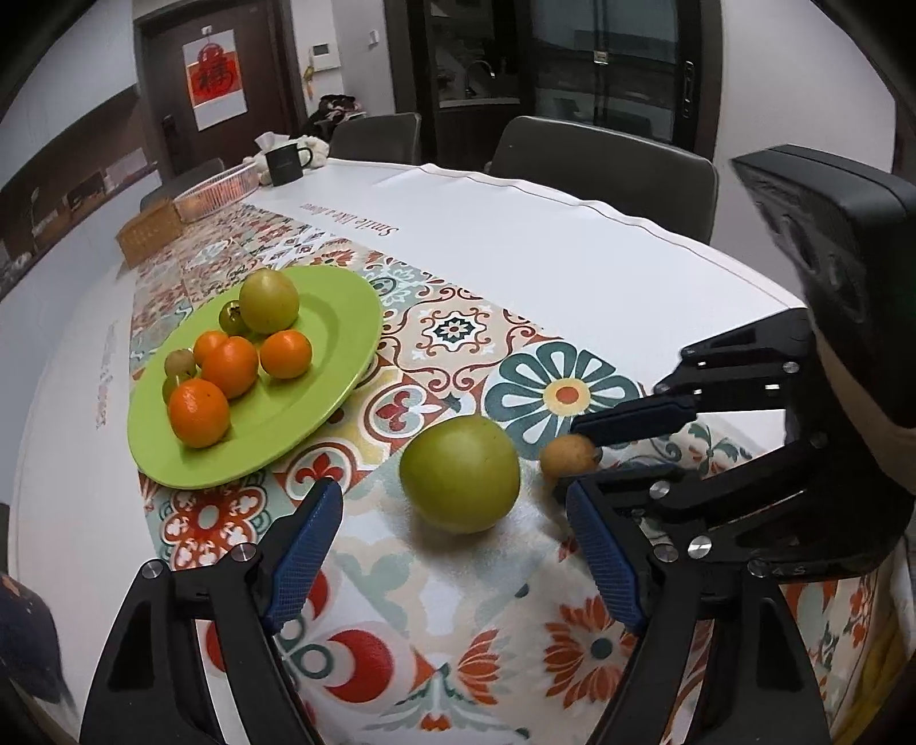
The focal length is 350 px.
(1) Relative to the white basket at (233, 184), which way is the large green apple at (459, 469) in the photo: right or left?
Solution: right
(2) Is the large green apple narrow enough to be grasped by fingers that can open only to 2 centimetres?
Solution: No.
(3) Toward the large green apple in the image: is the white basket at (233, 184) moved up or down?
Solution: down
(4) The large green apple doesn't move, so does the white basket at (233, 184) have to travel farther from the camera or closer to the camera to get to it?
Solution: closer
